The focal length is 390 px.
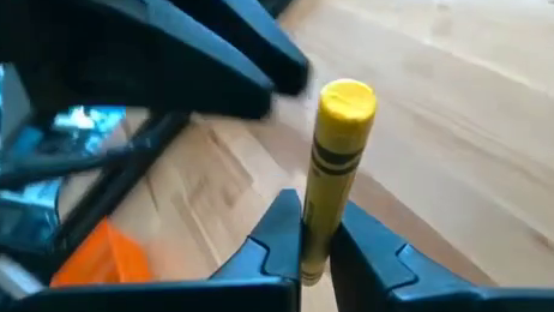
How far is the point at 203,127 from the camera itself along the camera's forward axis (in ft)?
1.78

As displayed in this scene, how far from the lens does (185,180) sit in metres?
0.52

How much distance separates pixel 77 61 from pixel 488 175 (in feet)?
0.93

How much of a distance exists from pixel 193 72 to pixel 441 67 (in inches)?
12.37

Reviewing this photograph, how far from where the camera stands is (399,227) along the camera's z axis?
31.4 cm

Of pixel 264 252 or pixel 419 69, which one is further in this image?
pixel 419 69

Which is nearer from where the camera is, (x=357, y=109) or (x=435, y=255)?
(x=357, y=109)

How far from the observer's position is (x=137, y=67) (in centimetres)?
10.7

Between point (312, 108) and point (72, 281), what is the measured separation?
0.37 metres

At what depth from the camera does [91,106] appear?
12.7 centimetres

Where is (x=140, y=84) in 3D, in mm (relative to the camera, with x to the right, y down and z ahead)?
(-38, -20, 110)

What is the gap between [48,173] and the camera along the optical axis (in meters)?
0.51

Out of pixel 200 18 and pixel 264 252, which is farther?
pixel 200 18

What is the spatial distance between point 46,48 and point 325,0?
0.45 m

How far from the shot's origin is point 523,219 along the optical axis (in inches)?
10.35

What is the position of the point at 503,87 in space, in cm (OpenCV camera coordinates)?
(18.6, -5.7, 31.1)

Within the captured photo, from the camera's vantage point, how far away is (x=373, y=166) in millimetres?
353
